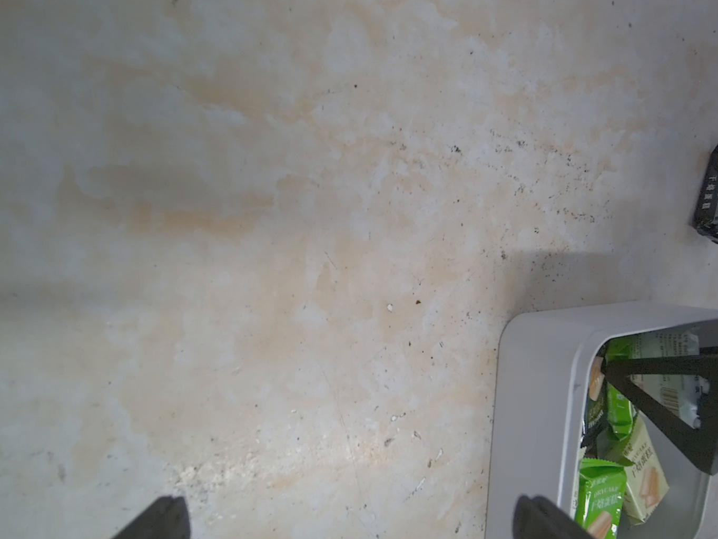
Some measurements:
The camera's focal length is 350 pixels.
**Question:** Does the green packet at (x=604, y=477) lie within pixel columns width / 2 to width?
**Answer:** yes

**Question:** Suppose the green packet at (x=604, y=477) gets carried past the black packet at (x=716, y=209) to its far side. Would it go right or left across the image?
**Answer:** right

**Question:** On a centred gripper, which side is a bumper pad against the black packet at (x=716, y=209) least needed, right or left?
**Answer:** left

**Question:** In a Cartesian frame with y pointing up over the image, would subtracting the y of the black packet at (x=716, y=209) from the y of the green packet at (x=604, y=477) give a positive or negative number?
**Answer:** negative

